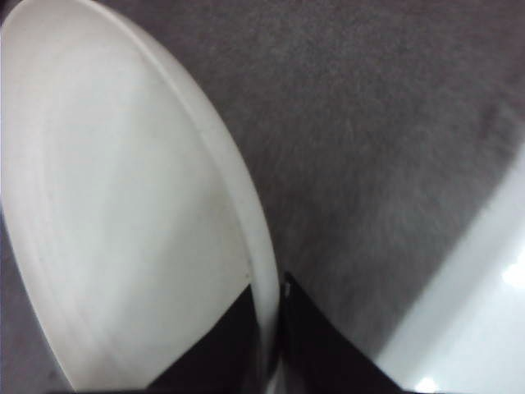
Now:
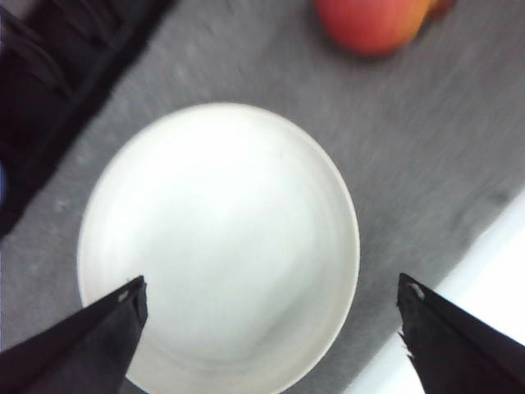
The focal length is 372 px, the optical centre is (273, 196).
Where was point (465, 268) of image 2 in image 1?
[508, 192]
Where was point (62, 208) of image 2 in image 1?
out of view
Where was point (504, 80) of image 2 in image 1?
out of view
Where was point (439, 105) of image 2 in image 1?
out of view
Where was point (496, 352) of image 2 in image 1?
on the gripper
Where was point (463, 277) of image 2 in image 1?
[507, 205]
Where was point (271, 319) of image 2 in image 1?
hidden
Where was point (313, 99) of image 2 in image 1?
out of view
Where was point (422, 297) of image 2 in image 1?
on the gripper
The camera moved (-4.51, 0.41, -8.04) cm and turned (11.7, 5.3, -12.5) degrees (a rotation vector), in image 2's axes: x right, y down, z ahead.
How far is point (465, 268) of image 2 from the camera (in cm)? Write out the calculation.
Same point in image 1: (508, 192)
Lens distortion: small
Without the rotation = (508, 192) rotated by (-11.7, -5.3, 12.5) degrees = (456, 313)
Disparity in y = 313 - 268 = 45 px
Pixels from centre = 313 - 196 = 117 px
Depth = (focal length * move down - pixels from centre * move ahead) / disparity = (372 * 0.41 - 117 * (-8.04)) / 45 = (152.52 - (-940.68)) / 45 = 1093.2 / 45 = 24.3 cm
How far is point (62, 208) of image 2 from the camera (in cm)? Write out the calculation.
Same point in image 1: out of view, so can't triangulate
Depth by eye ≈ 32.2 cm
